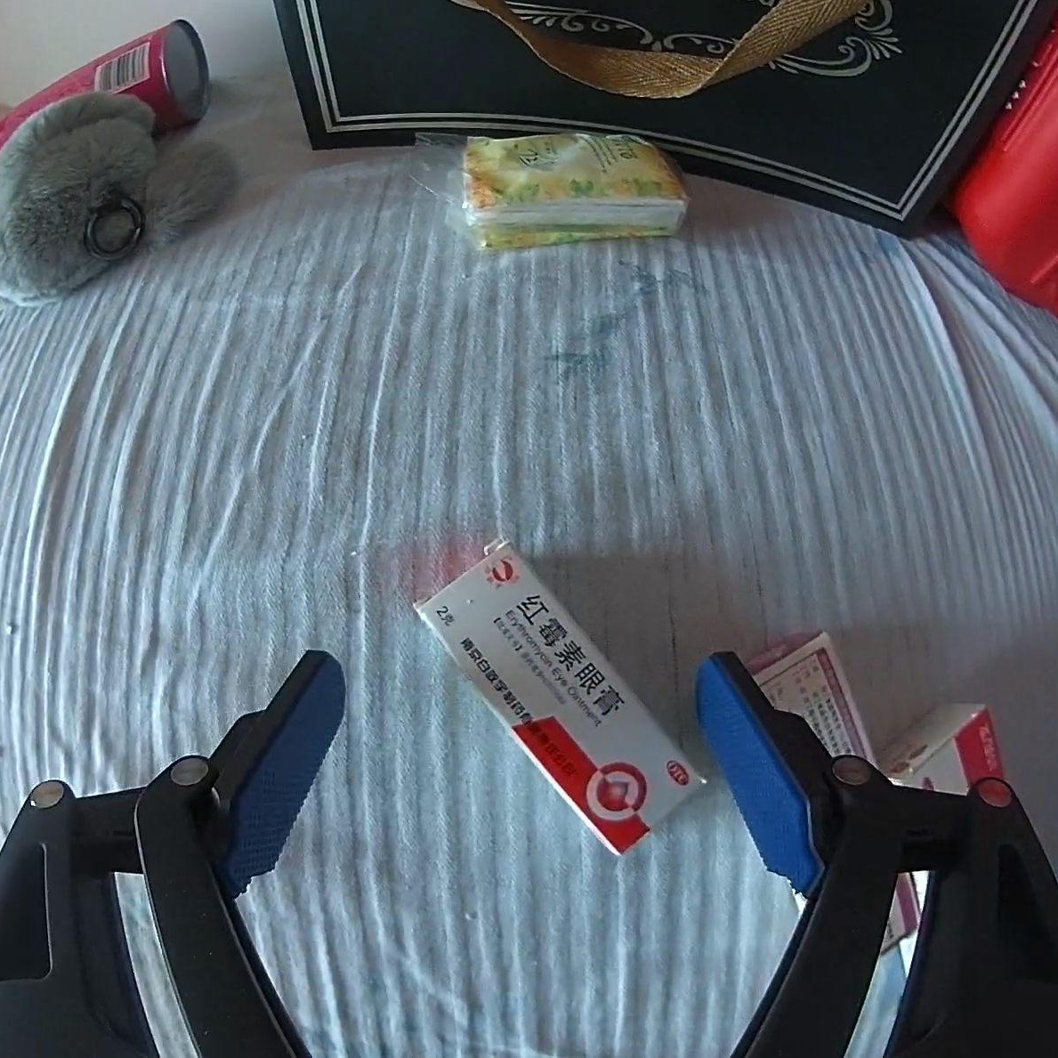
| farther from camera (the eye ointment box at (561, 695) vs the striped cloth at (175, 480)) | striped cloth |
| true width of the eye ointment box at (561, 695) (cm) | 2.6 |
| the striped cloth at (175, 480) ↔ the tissue pack at (573, 191) distance (cm) | 15.5 |
